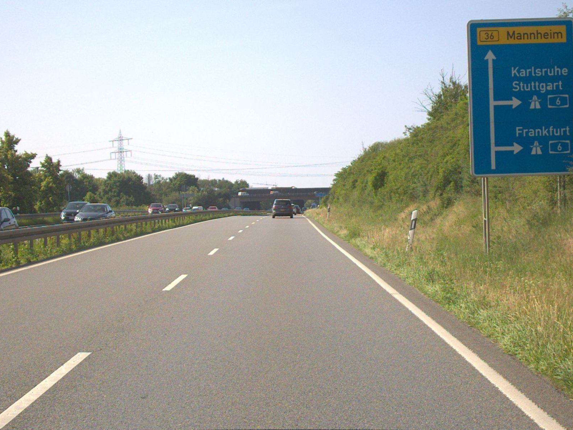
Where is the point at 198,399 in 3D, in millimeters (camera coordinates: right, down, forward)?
(-653, 1365, 9155)

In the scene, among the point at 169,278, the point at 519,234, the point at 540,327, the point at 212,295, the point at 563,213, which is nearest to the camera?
the point at 540,327

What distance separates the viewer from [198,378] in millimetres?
10162

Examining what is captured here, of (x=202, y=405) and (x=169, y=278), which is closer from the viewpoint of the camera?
(x=202, y=405)

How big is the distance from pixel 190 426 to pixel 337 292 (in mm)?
11106

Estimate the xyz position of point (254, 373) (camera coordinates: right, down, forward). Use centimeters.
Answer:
(-28, 135, 1055)

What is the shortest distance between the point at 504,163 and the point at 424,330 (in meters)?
15.0

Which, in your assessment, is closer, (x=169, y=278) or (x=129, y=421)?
(x=129, y=421)

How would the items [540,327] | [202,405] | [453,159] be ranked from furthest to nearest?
[453,159] → [540,327] → [202,405]

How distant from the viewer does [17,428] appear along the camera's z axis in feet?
26.3

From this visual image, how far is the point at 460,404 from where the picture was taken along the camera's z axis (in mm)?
8984

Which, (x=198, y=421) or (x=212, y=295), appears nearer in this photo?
(x=198, y=421)

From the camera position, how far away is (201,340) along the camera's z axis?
1286 cm

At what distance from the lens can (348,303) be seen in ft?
56.3

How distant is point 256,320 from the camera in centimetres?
1481

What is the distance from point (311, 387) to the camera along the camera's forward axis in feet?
32.1

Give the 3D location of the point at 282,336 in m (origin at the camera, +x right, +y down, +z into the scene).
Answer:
(-0.05, 1.30, 13.20)

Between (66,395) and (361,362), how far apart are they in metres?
2.95

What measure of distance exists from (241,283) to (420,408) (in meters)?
12.5

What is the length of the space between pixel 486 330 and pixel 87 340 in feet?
14.4

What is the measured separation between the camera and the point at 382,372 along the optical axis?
34.6ft

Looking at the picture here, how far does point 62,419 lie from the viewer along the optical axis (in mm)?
8340

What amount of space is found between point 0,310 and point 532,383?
8490mm
